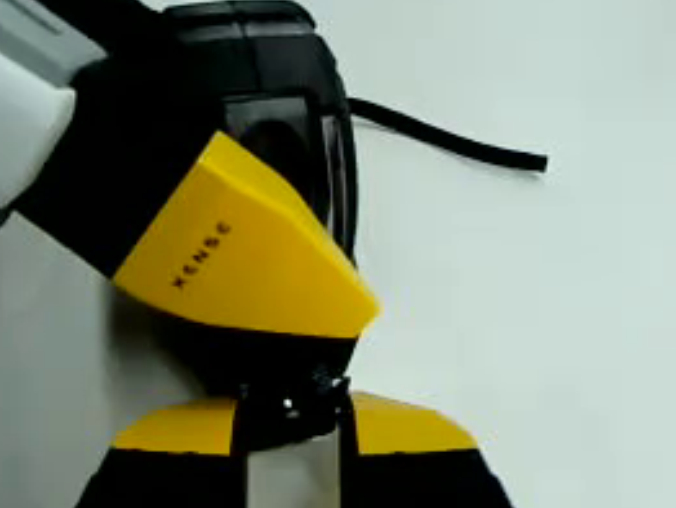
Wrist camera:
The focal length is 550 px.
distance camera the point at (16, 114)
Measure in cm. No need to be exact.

6 cm

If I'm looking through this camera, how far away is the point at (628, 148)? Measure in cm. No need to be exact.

26 cm

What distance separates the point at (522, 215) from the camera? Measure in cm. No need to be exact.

21 cm

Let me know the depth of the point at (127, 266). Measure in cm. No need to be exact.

8 cm

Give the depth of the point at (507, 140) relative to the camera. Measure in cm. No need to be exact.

25 cm

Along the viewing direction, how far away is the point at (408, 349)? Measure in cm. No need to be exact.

16 cm

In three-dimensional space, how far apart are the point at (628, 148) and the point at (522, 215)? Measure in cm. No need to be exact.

10 cm

